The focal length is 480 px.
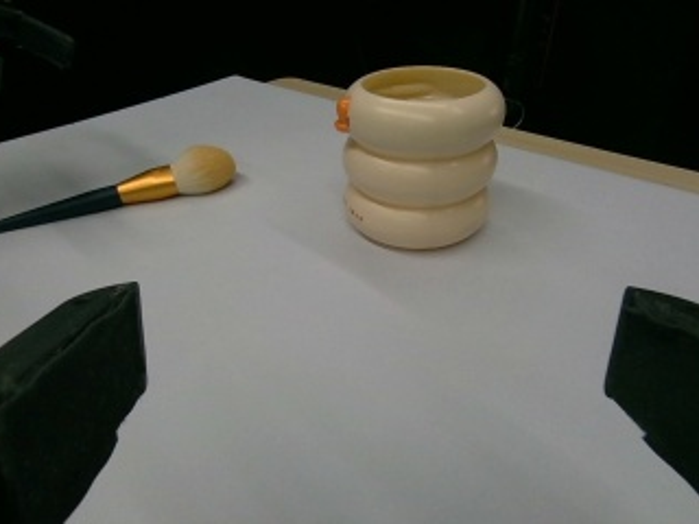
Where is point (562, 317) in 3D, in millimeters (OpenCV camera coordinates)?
(116, 31, 266)

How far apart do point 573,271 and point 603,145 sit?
55.79 inches

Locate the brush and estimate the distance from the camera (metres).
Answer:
(114,191), 0.379 metres

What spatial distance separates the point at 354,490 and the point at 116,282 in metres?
0.207

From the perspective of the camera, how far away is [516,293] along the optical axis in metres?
0.283

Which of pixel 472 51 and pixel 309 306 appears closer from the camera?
pixel 309 306

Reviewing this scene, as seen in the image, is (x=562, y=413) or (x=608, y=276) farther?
(x=608, y=276)

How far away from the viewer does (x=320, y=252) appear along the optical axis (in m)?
0.324

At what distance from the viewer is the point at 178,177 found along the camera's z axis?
0.385 meters

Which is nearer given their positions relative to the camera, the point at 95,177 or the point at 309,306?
the point at 309,306

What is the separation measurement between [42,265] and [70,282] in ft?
0.121

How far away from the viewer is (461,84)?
0.323m

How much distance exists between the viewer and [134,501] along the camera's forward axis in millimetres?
187

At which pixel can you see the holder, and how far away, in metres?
(422, 153), 0.278 metres

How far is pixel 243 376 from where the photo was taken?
0.238m

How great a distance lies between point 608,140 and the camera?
58.13 inches

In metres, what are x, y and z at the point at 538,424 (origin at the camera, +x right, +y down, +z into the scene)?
(0.083, 0.071, 0.212)

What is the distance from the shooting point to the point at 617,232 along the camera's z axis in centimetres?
33.2

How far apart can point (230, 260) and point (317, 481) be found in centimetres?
17.0
